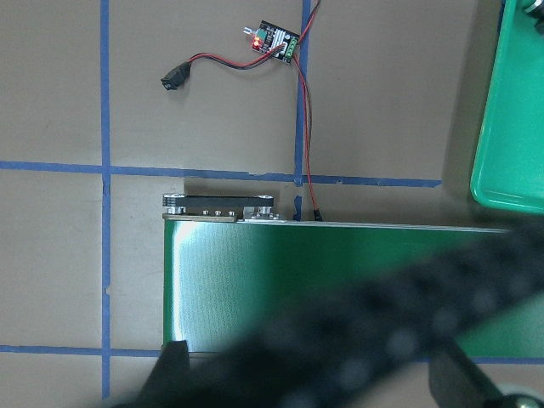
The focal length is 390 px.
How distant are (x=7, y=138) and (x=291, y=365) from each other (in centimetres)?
49.9

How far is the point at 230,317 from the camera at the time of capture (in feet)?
1.456

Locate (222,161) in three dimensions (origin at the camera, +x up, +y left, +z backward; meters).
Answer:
(0.056, 0.065, -0.493)

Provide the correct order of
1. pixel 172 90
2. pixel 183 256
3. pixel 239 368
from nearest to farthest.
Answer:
pixel 239 368, pixel 183 256, pixel 172 90

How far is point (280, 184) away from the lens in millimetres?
499

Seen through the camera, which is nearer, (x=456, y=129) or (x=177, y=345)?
(x=177, y=345)

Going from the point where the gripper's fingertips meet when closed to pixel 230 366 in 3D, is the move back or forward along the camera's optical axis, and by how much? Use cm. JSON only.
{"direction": "back", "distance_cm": 3.0}

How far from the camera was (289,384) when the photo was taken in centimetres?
12.7

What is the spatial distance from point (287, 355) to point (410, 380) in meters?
0.471

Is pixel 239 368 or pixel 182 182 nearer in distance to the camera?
pixel 239 368

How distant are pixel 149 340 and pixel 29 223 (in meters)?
0.211

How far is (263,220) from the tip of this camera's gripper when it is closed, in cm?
28.1

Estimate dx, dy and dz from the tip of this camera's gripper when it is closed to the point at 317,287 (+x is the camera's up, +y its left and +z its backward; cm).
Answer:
(-3.5, -3.6, -28.4)

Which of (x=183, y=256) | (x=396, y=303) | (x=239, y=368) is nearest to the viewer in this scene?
(x=239, y=368)

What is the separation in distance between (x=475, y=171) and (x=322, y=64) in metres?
0.229

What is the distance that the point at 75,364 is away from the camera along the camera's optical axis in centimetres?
51.5

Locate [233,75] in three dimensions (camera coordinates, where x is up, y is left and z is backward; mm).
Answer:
(159, 50, -482)

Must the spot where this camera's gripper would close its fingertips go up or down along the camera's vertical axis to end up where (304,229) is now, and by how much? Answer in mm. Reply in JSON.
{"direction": "up", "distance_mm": 31}

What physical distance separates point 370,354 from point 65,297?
472mm

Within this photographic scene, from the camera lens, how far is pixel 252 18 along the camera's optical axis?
1.557 ft

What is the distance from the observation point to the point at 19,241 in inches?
19.48

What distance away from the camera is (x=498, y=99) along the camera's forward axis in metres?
0.495

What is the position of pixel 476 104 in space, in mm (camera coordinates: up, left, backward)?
(128, -255, -497)

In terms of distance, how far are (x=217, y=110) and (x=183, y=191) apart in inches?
4.33

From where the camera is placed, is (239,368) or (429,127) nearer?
(239,368)

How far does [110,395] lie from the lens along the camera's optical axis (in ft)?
1.713

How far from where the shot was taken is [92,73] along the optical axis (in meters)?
0.476
